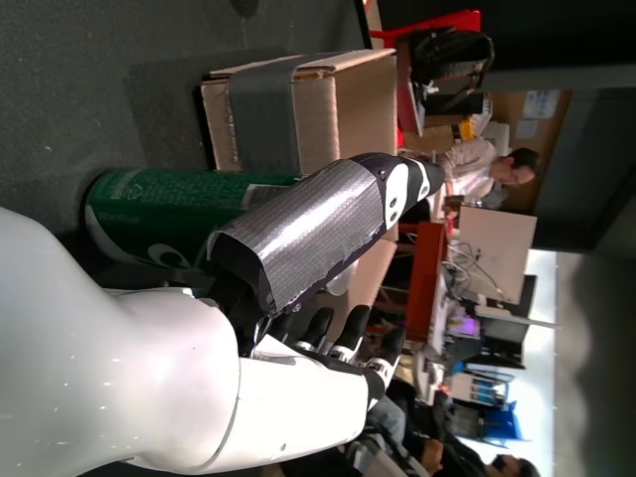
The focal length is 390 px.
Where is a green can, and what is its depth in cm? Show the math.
Position in the image: (149, 216)
Edges: (189, 270), (194, 171)
Size in the image = √((194 − 189)² + (270 − 171)²) = 99 px
True size ≈ 4.7 cm
Depth = focal length × true size / size in the image = 390 × 4.7 / 99 = 18.5 cm
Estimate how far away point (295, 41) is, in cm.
38.6
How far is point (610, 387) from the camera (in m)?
3.73
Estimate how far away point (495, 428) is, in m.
3.99
